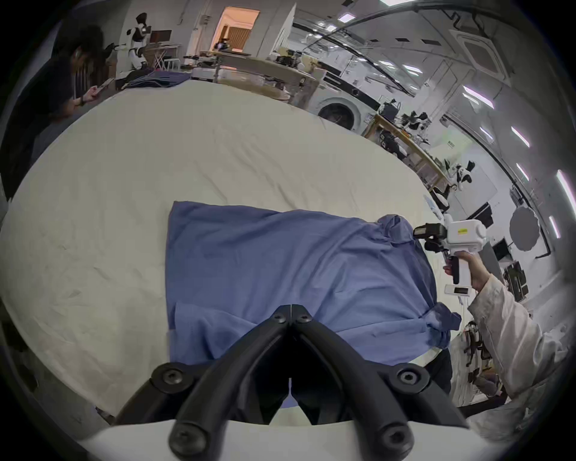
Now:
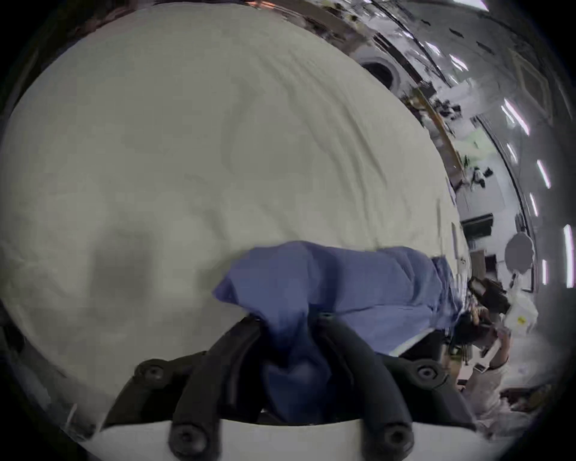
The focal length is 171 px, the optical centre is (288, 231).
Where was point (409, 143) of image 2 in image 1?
[375, 185]
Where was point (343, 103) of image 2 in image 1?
[293, 181]
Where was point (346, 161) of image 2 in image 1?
[294, 245]
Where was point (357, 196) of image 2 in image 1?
[306, 275]
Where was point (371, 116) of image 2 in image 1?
[326, 178]
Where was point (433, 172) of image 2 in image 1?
[407, 201]
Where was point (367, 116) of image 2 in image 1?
[321, 180]
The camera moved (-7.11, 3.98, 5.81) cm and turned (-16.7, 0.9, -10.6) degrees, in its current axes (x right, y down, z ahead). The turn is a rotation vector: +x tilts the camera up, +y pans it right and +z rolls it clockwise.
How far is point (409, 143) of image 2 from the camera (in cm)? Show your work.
Match in image 1: (375, 185)
Lens distortion: too large to triangulate
Depth ~ 44.1 cm
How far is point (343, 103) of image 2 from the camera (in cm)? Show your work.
Match in image 1: (293, 181)
Lens distortion: too large to triangulate
Depth ~ 26.0 cm
